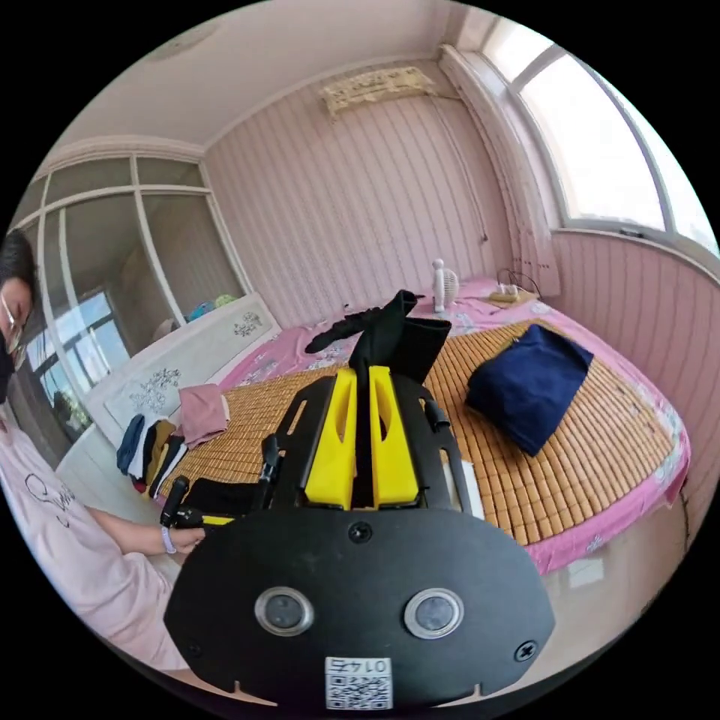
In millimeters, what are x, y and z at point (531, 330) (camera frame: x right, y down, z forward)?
(461, -100, 453)

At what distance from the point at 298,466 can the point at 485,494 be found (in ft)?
1.364

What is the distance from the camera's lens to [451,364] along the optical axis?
0.711 meters

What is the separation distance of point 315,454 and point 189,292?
8.566ft

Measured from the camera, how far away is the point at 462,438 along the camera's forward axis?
442mm

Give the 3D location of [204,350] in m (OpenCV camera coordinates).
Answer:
(-1.127, -0.120, 1.260)

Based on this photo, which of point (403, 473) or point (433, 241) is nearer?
point (403, 473)

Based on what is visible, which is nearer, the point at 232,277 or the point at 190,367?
the point at 190,367

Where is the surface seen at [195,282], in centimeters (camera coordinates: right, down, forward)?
(-180.6, -92.3, 175.2)

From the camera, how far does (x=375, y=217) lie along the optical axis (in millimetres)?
1486

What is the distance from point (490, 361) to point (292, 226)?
1900mm

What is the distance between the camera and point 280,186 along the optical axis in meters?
1.361

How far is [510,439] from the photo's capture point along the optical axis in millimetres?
388

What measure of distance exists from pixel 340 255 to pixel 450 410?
1658 millimetres

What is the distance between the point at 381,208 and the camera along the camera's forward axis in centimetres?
143.9

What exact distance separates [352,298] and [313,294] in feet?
1.234

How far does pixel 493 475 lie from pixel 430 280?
1.728m

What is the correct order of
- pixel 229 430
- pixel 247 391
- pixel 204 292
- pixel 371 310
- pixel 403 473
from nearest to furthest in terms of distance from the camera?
pixel 403 473, pixel 229 430, pixel 247 391, pixel 371 310, pixel 204 292

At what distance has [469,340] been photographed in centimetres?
80.1

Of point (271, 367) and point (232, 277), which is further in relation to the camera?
point (232, 277)

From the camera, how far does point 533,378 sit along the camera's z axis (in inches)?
15.23

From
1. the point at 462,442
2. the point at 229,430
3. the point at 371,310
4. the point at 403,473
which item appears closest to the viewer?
the point at 403,473

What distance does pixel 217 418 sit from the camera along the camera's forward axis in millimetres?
820
